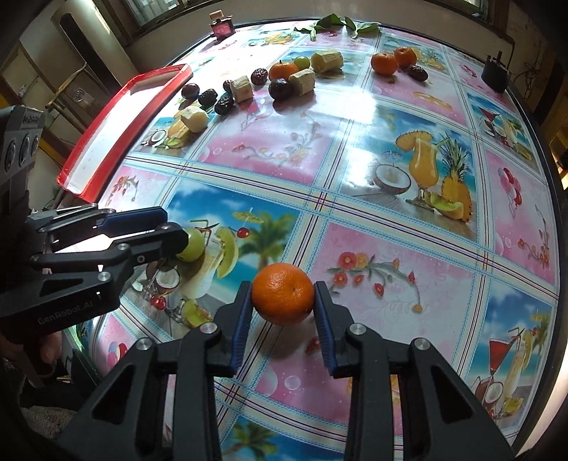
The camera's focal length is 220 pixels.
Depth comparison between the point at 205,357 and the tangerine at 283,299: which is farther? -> The tangerine at 283,299
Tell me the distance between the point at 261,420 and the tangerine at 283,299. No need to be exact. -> 9 cm
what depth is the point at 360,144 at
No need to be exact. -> 17 cm
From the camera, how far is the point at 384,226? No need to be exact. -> 14 cm
